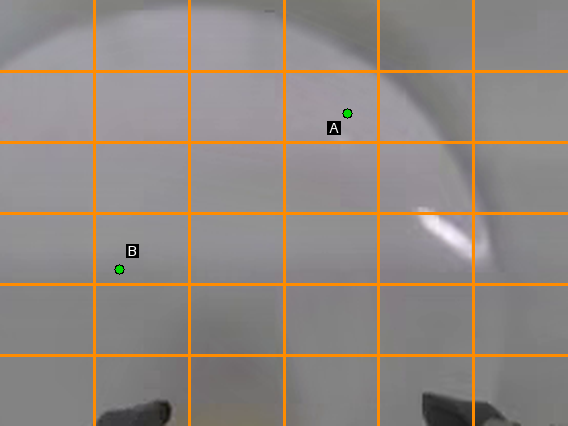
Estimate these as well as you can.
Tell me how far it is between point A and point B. 148 mm
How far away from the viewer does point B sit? 352 mm
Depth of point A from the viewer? 374 mm
